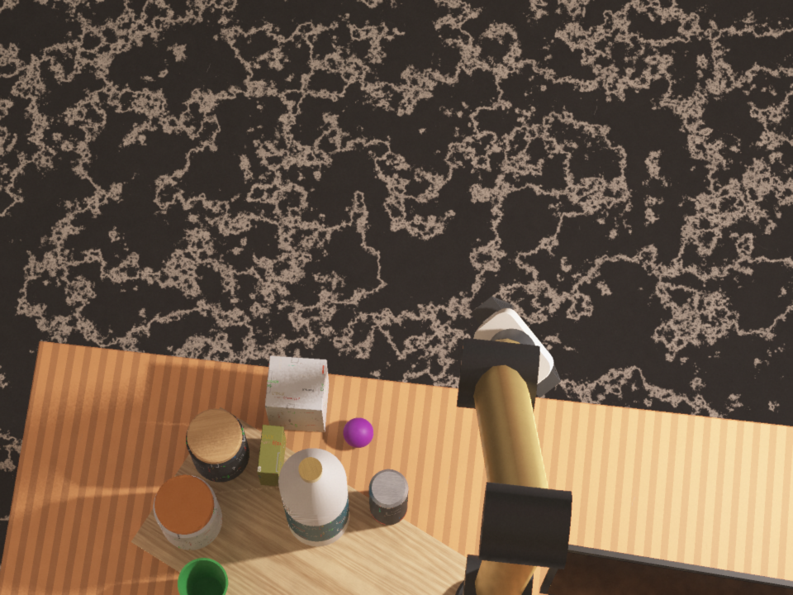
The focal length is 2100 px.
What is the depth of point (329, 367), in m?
3.922
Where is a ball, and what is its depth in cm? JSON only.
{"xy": [358, 432], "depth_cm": 292.1}
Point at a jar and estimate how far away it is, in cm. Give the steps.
Pixel: (187, 512)
Edges: (158, 524), (216, 500)
Apparent span = sqrt((216 - 158)^2 + (524 - 500)^2) = 63 px
Actual span: about 8.3 cm
Distance from the camera = focal length * actual span / apparent span = 2100 * 8.3 / 63 = 276.7 cm
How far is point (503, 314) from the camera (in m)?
2.485
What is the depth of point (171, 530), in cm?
280.3
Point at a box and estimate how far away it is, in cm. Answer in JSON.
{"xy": [271, 454], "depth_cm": 286.2}
